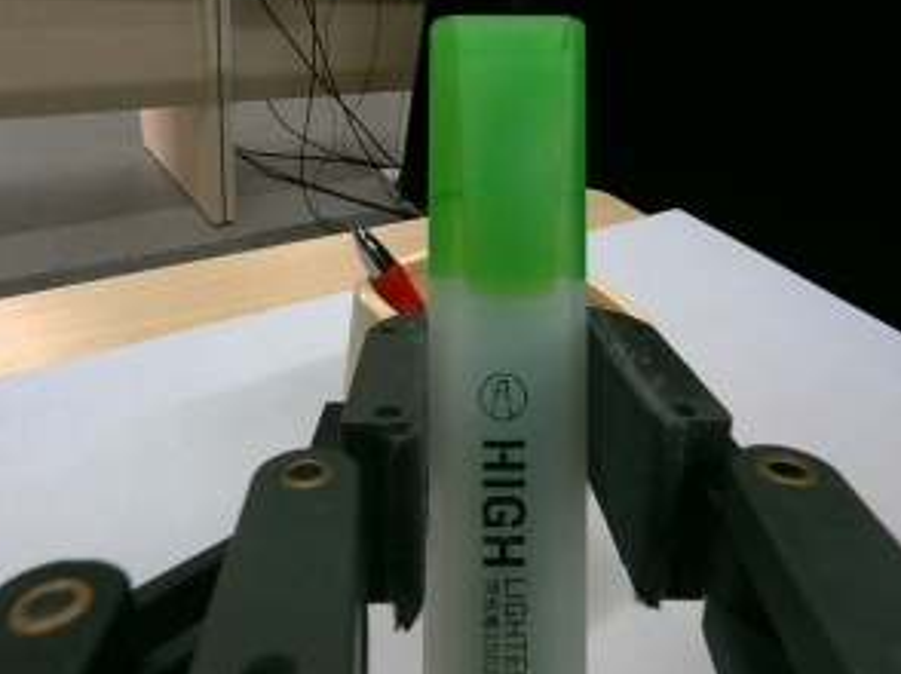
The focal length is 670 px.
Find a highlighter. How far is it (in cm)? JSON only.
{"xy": [507, 62], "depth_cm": 8.3}
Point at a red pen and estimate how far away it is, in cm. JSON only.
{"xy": [390, 280], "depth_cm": 21.7}
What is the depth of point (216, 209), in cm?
173.8
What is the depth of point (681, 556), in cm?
7.6
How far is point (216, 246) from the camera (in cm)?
167.5
